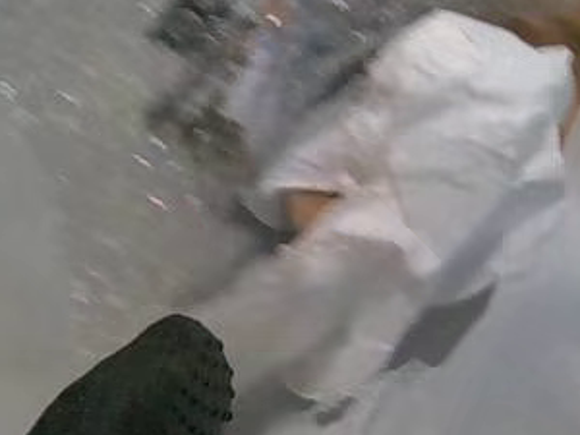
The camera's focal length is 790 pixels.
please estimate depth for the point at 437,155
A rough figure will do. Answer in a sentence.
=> The distance from the camera to the point at 437,155 is 13 centimetres.
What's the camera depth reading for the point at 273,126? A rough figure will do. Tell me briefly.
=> The depth at the point at 273,126 is 16 centimetres.
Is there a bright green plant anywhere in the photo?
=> No, there is no bright green plant in view.
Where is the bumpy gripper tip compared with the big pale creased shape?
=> The gripper tip is below and to the left of the pale creased shape in the picture.
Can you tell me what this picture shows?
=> It is a very blurry view of a wrinkled, whitish shape with a small orange-brown patch, against a grey background, with a dark, bumpy gripper finger at the lower left.
